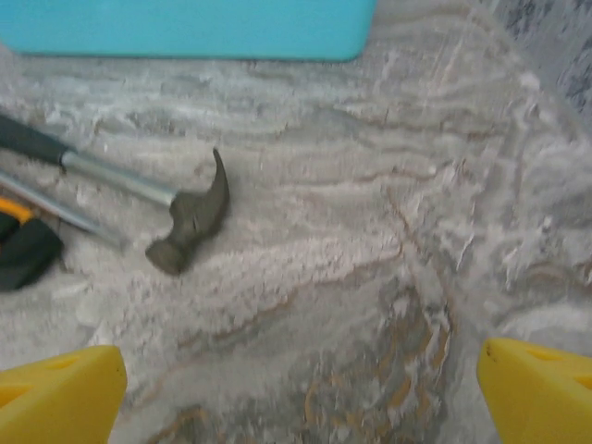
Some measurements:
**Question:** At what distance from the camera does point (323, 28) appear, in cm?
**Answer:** 23.1 cm.

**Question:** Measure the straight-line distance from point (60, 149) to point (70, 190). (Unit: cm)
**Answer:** 2.2 cm.

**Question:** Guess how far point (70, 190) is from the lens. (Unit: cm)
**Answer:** 18.3 cm.

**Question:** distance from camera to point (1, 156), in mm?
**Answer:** 190 mm.

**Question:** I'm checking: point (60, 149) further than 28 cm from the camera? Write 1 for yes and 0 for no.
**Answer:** 0

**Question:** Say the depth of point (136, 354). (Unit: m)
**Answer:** 0.141 m.

